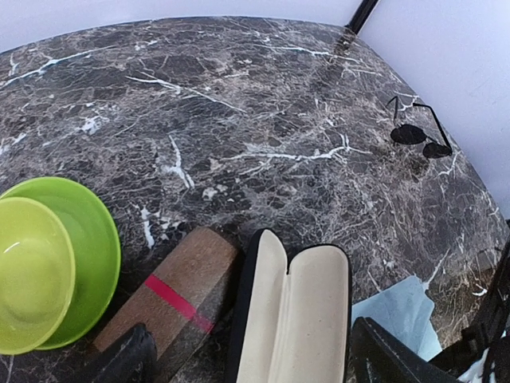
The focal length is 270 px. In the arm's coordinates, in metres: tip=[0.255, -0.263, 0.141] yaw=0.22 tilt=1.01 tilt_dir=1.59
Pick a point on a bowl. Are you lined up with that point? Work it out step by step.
Bowl: pixel (37, 273)
Going straight down, the gripper lands at: (205, 341)
Gap right in the image ≈ -0.144 m
Gap up in the image ≈ 0.032 m
Image right, in the arm's axes = (cos(yaw), sin(yaw)) = (cos(0.22), sin(0.22)) = (0.976, 0.218)
Image up, in the arm's axes = (-sin(yaw), cos(yaw)) = (-0.218, 0.976)
Move = gap right × image right + gap up × image up = -0.144 × (0.976, 0.218) + 0.032 × (-0.218, 0.976) = (-0.148, 0.000) m
Target = tip + move = (0.255, -0.263) + (-0.148, 0.000) = (0.107, -0.263) m
Length of the move = √((-0.148)² + 0.000²) = 0.148 m
Lined up (within 0.02 m)? 0.148 ≥ 0.02, so no
